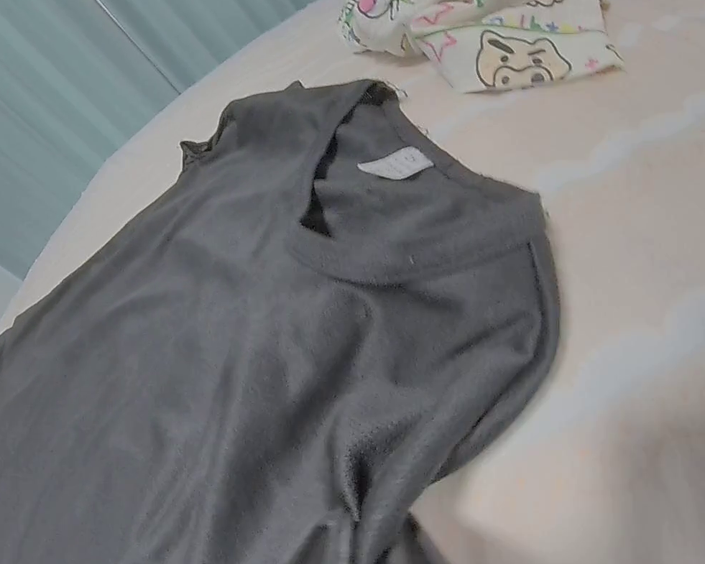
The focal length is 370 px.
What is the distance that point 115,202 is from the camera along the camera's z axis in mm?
547

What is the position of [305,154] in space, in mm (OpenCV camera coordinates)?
(-30, -80, 229)

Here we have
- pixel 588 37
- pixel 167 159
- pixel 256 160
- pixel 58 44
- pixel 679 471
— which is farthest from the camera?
pixel 58 44

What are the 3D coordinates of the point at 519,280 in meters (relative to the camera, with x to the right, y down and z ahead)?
(0.049, -0.001, 0.103)

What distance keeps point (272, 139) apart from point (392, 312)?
0.21 metres

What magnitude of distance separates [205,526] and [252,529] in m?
0.01

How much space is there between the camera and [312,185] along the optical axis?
19.3cm

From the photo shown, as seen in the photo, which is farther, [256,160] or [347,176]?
[256,160]

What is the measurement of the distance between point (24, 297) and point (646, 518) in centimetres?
94.5

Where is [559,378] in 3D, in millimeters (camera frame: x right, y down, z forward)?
(56, 25, 90)

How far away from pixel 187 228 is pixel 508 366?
9.60 inches

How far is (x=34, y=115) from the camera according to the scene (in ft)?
4.41

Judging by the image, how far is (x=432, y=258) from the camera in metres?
0.11

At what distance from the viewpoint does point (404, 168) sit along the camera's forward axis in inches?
6.98

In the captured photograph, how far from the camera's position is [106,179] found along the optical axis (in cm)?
85.3

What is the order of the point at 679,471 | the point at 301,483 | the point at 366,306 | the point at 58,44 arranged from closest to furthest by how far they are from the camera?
the point at 679,471
the point at 301,483
the point at 366,306
the point at 58,44

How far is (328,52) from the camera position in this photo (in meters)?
0.42

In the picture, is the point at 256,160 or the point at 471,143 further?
the point at 256,160

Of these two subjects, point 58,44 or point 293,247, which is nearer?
point 293,247

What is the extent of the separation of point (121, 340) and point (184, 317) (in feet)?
0.23

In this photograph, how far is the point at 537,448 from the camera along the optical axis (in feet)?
0.27

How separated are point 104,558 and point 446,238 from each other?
0.19m

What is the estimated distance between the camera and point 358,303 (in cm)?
12.2
